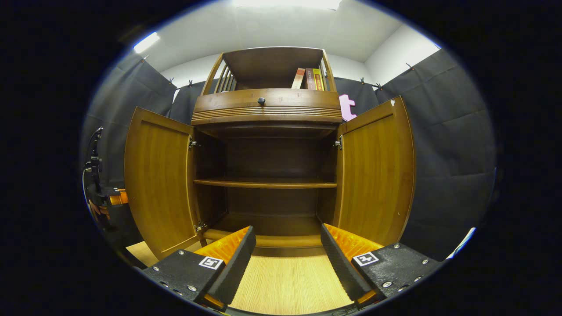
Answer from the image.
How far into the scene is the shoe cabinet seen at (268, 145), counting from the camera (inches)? About 33.0 in
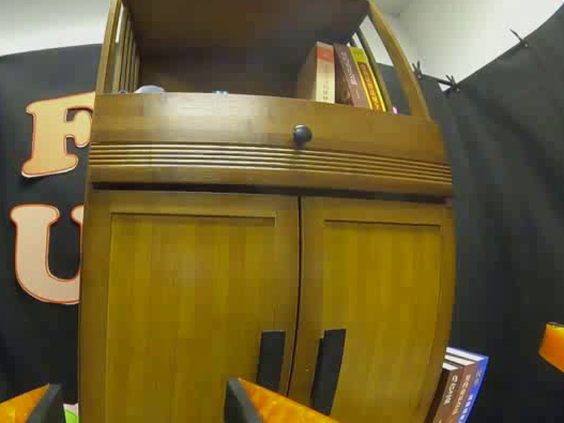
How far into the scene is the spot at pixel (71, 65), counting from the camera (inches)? About 35.8 in
